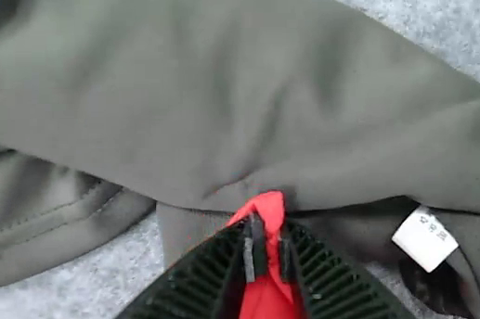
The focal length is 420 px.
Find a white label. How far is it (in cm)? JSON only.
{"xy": [424, 237], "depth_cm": 13.1}
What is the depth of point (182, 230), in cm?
14.8
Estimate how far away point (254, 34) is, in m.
0.137
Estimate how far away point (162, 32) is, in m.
0.135
